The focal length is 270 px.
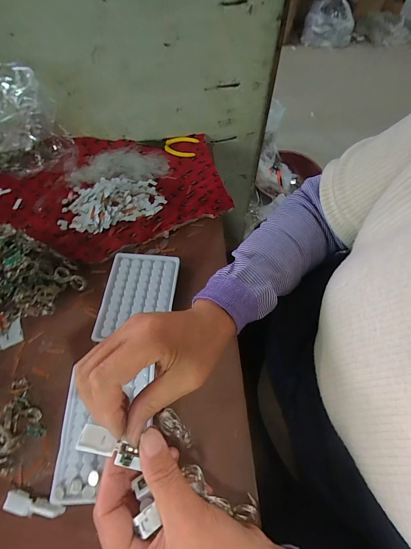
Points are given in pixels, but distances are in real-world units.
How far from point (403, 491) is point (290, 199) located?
0.977 feet

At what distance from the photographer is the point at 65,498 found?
0.859 ft

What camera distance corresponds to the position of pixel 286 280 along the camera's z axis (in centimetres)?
31.3

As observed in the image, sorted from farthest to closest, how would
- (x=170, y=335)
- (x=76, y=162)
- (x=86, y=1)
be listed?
(x=76, y=162) > (x=86, y=1) > (x=170, y=335)

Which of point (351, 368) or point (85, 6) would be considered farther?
point (85, 6)

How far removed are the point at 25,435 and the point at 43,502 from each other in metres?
0.068

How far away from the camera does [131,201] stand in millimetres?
455

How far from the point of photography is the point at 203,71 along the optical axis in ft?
1.482

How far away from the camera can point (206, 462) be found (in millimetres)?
282

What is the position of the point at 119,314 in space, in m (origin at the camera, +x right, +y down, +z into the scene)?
(-0.115, 0.054, 0.360)

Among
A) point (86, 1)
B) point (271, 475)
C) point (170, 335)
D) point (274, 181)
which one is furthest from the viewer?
point (274, 181)

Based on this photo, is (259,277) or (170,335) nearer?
(170,335)

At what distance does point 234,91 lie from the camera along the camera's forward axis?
0.493m

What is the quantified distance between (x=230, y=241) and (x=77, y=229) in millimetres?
627

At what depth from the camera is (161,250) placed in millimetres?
420

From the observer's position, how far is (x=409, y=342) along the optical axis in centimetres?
20.0

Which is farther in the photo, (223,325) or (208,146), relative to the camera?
(208,146)

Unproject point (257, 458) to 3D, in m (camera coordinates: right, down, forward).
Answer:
(0.062, 0.221, 0.325)

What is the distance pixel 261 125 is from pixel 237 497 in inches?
23.76

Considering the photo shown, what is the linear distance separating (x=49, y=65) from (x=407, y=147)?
0.520 meters

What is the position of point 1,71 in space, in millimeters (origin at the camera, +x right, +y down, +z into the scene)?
(-323, -321, 428)

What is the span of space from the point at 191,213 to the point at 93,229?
158 millimetres

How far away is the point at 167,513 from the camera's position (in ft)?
0.581
